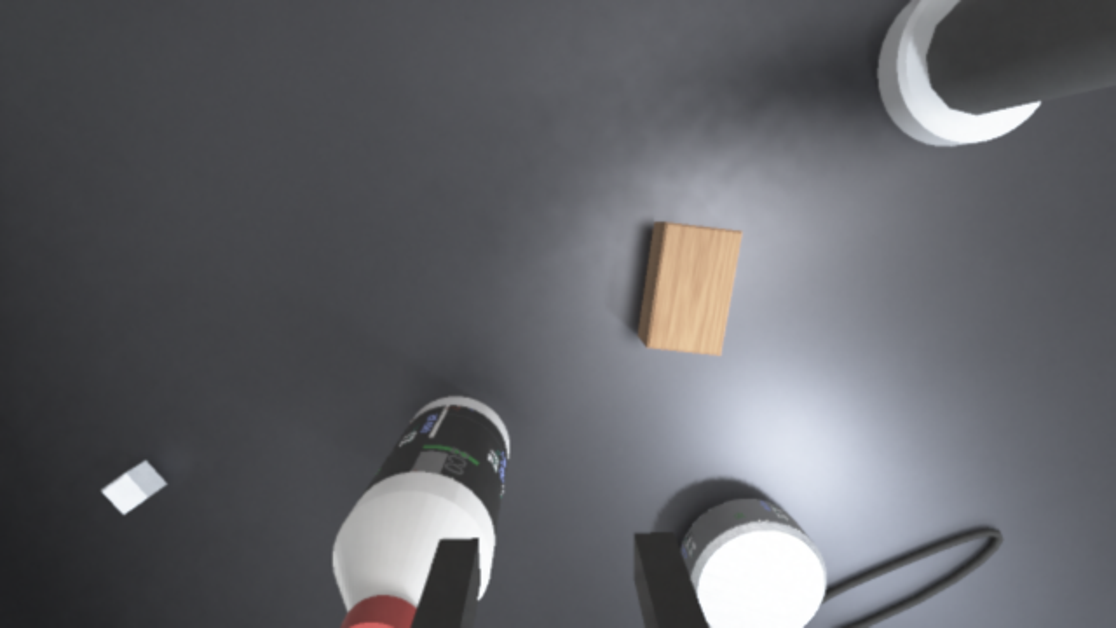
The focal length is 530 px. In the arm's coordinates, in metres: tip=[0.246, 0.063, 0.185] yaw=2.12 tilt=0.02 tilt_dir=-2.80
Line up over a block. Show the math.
Block: pixel (689, 286)
Going straight down, the gripper lands at: (549, 320)
Gap right in the image ≈ 0.077 m
Gap up in the image ≈ 0.023 m
Image right, in the arm's axes = (cos(yaw), sin(yaw)) = (cos(2.12), sin(2.12)) = (-0.522, 0.853)
Image up, in the arm's axes = (-sin(yaw), cos(yaw)) = (-0.853, -0.522)
Move = gap right × image right + gap up × image up = 0.077 × (-0.522, 0.853) + 0.023 × (-0.853, -0.522) = (-0.060, 0.054) m
New position = tip + move = (0.246, 0.063) + (-0.060, 0.054) = (0.186, 0.117) m
Distance to move = √((-0.060)² + 0.054²) = 0.081 m
Lined up before moving (within 0.02 m)? 0.081 ≥ 0.02, so no
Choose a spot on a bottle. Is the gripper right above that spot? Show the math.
Bottle: pixel (421, 510)
Going straight down, the gripper lands at: (549, 320)
Gap right in the image ≈ -0.054 m
Gap up in the image ≈ -0.052 m
Image right, in the arm's axes = (cos(yaw), sin(yaw)) = (cos(2.12), sin(2.12)) = (-0.522, 0.853)
Image up, in the arm's axes = (-sin(yaw), cos(yaw)) = (-0.853, -0.522)
Move = gap right × image right + gap up × image up = -0.054 × (-0.522, 0.853) + (-0.052) × (-0.853, -0.522) = (0.073, -0.019) m
New position = tip + move = (0.246, 0.063) + (0.073, -0.019) = (0.319, 0.044) m
Distance to move = √(0.073² + (-0.019)²) = 0.075 m
Lined up (within 0.02 m)? 0.075 ≥ 0.02, so no
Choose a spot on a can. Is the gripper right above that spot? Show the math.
Can: pixel (754, 566)
Going straight down, the gripper lands at: (549, 320)
Gap right in the image ≈ 0.120 m
Gap up in the image ≈ -0.147 m
Image right, in the arm's axes = (cos(yaw), sin(yaw)) = (cos(2.12), sin(2.12)) = (-0.522, 0.853)
Image up, in the arm's axes = (-sin(yaw), cos(yaw)) = (-0.853, -0.522)
Move = gap right × image right + gap up × image up = 0.120 × (-0.522, 0.853) + (-0.147) × (-0.853, -0.522) = (0.063, 0.179) m
New position = tip + move = (0.246, 0.063) + (0.063, 0.179) = (0.309, 0.242) m
Distance to move = √(0.063² + 0.179²) = 0.190 m
Lined up (within 0.02 m)? 0.190 ≥ 0.02, so no
